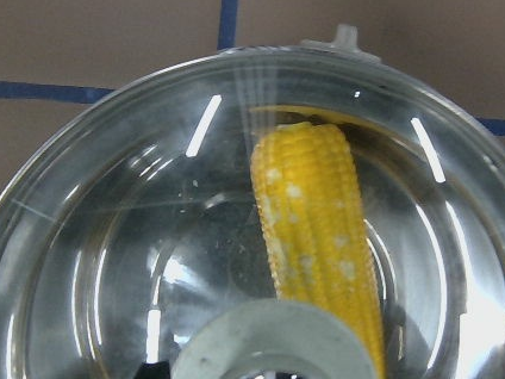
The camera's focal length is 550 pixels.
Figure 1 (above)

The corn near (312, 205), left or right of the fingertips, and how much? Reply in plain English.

Compared with the fingertips, the corn near (312, 205) sits off to the side by 0.5 cm left.

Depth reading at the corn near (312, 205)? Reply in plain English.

In camera coordinates, the corn near (312, 205) has a depth of 24.5 cm.

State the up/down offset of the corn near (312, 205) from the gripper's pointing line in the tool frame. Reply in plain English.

Seen from the wrist camera, the corn near (312, 205) sits off the gripper axis vertically, at 3.5 cm up.

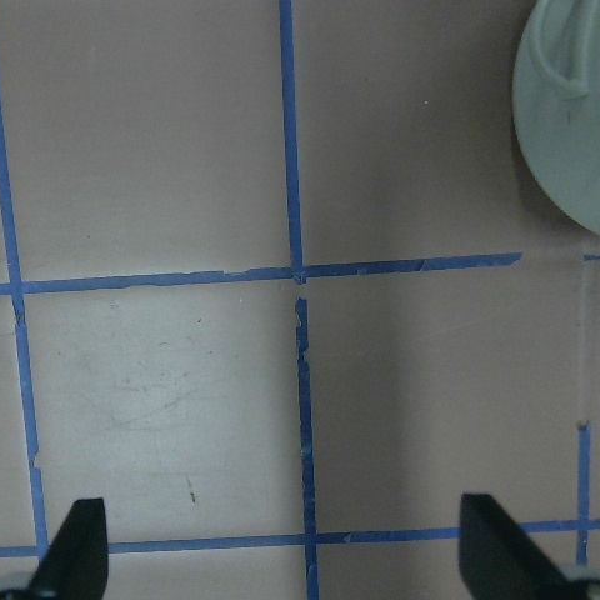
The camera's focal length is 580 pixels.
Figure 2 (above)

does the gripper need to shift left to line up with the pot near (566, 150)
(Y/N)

N

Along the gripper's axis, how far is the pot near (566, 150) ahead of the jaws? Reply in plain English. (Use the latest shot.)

The gripper's remaining advance to be level with the pot near (566, 150) is 25.5 cm.

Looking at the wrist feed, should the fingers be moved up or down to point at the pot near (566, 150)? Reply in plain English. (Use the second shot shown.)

In the camera picture, the vertical way to aim at the pot near (566, 150) is up.

